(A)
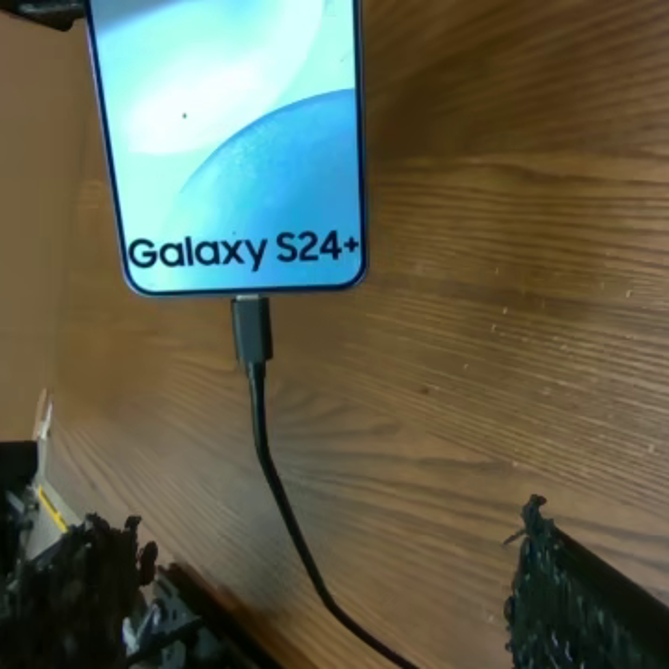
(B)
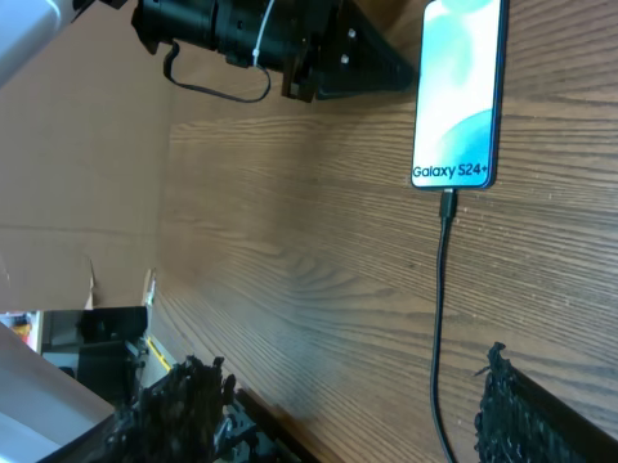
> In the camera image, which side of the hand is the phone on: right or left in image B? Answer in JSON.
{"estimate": "right"}
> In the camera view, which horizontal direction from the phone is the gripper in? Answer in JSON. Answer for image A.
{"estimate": "right"}
